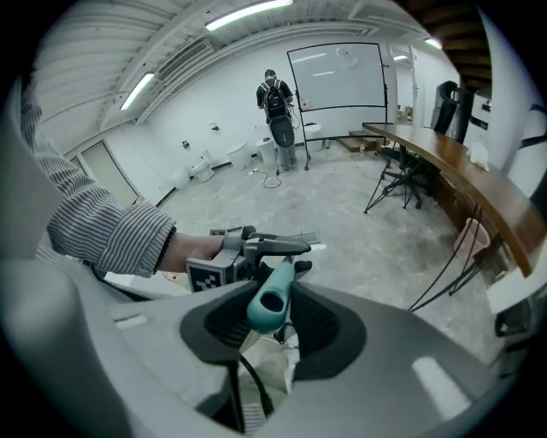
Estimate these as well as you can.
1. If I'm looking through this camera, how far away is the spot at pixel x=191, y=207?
221.0 centimeters from the camera.
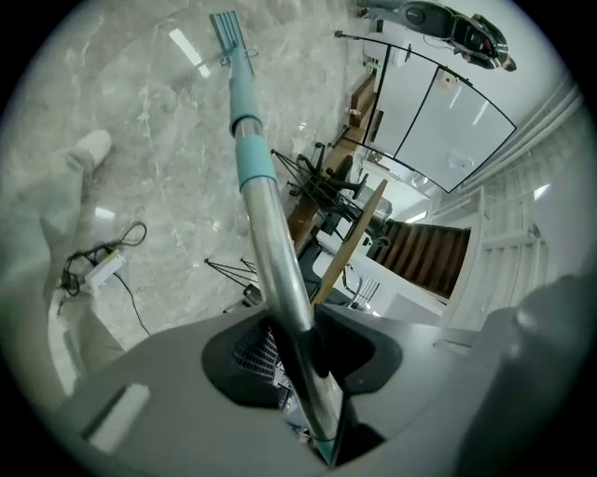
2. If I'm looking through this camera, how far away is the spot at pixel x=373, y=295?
356.1 centimeters from the camera.
